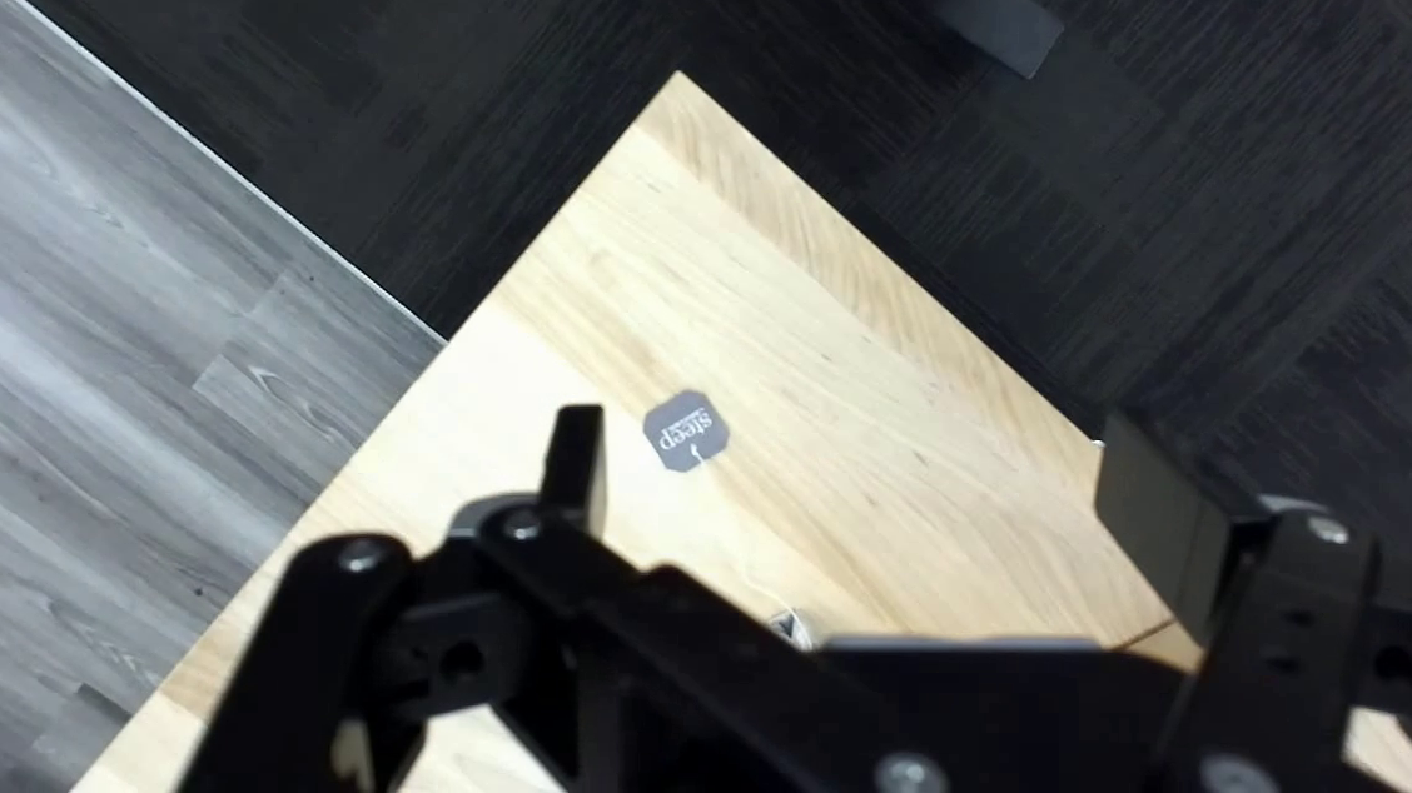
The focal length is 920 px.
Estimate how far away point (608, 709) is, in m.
0.096
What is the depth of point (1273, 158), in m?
1.222
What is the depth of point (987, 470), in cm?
36.0
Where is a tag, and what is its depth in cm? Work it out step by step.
Pixel: (687, 430)
Opposite edges: (655, 449), (717, 411)
Size in the image = √((717 - 655)² + (449 - 411)²) = 73 px
True size ≈ 2.8 cm
Depth = focal length × true size / size in the image = 920 × 2.8 / 73 = 35.3 cm
